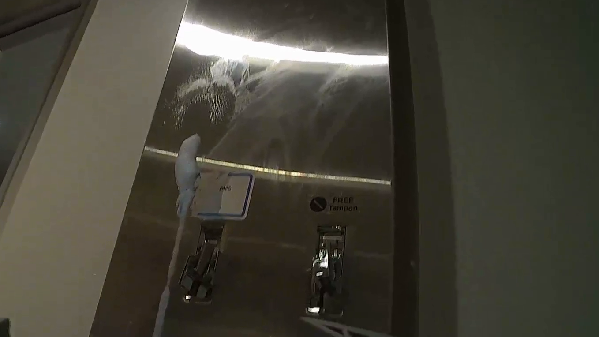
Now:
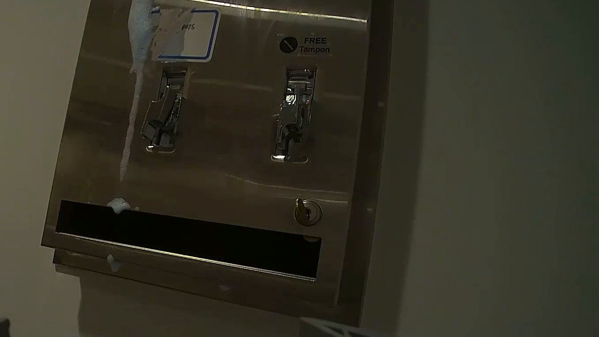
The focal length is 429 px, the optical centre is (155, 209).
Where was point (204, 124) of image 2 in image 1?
[239, 277]
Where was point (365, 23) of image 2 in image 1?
[389, 184]
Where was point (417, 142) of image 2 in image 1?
[452, 295]
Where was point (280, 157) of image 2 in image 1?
[315, 309]
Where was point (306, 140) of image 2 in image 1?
[340, 293]
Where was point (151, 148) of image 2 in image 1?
[188, 299]
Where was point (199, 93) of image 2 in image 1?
[234, 248]
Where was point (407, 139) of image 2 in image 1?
[442, 292]
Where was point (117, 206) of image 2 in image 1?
out of view
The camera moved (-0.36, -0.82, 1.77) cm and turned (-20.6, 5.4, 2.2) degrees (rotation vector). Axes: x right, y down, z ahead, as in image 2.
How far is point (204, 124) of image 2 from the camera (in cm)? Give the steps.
In image 1: (239, 277)
Lens distortion: small
Corrected for the turn = (239, 277) rotated by (20.6, -5.4, -2.2) degrees = (197, 119)
Parallax in x = 197 - 204 = -7 px, too small to triangulate
Estimated depth ≈ 40.4 cm
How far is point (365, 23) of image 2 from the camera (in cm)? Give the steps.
In image 1: (389, 184)
Lens distortion: too large to triangulate
Estimated depth ≈ 35.2 cm
